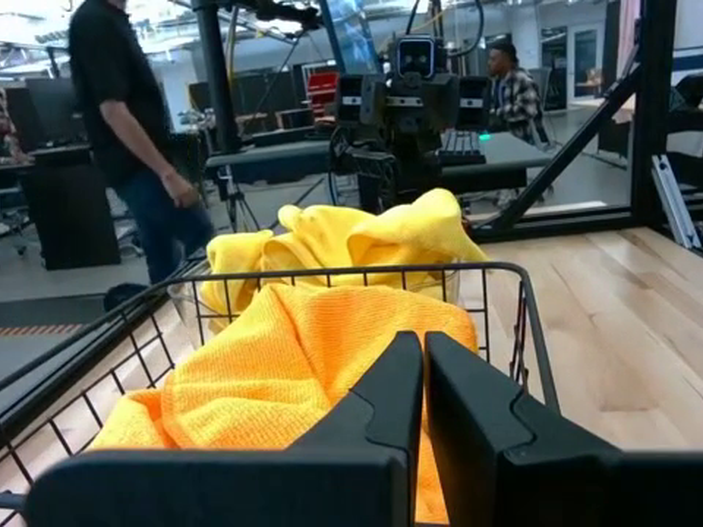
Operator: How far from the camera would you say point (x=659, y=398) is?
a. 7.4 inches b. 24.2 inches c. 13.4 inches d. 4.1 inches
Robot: c.
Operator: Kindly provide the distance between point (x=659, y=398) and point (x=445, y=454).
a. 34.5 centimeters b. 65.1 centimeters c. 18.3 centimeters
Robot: a.
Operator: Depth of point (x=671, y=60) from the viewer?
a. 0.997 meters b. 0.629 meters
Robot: b.
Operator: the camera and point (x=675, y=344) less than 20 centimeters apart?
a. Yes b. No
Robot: b.
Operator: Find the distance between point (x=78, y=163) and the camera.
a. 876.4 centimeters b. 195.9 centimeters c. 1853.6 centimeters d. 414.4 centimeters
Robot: d.
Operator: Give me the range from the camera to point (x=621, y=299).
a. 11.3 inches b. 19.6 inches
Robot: b.
